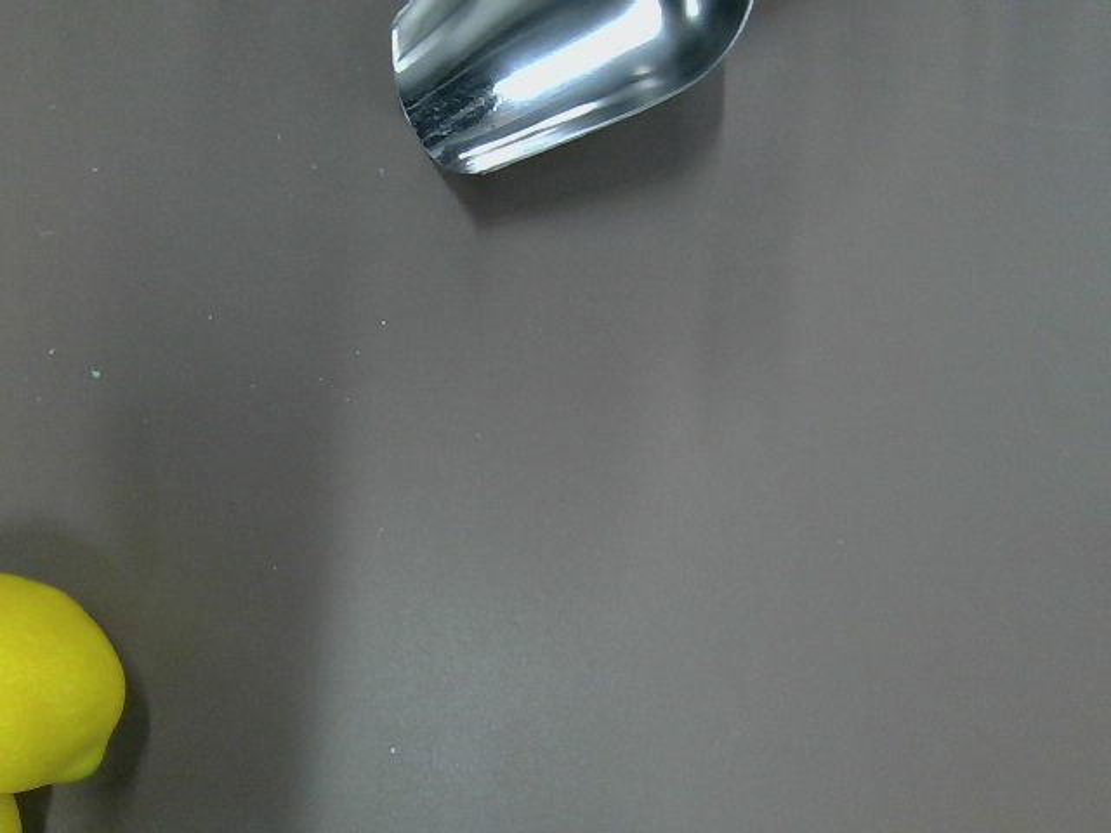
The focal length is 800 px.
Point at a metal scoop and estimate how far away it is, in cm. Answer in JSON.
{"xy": [504, 78], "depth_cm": 31.4}
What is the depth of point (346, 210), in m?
0.332
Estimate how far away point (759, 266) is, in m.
0.343
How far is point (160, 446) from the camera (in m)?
0.331
